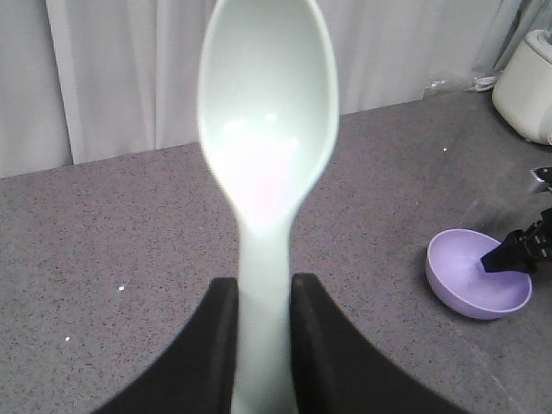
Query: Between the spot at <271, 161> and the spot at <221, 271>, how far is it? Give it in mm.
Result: Roughly 502 mm.
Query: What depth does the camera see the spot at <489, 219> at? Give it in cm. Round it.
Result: About 78 cm.
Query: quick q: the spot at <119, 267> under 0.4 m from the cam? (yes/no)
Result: no
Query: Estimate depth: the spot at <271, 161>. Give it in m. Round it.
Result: Roughly 0.15 m from the viewpoint.
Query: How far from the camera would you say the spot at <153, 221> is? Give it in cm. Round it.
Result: Around 68 cm.
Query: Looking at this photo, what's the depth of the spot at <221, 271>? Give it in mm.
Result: Looks like 633 mm.
